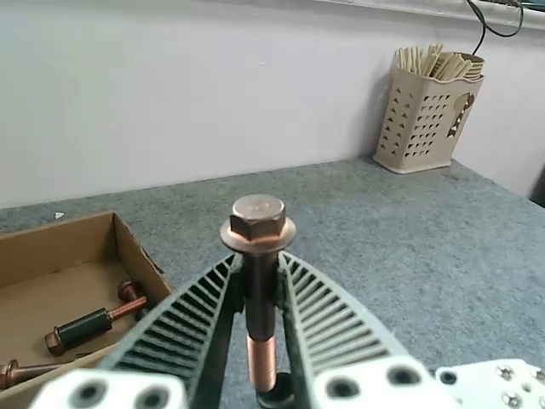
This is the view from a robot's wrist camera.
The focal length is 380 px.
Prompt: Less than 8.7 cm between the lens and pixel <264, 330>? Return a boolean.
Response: False

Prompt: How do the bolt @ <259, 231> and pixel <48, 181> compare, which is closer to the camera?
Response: The bolt @ <259, 231>

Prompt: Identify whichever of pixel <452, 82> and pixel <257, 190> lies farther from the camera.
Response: Pixel <452, 82>

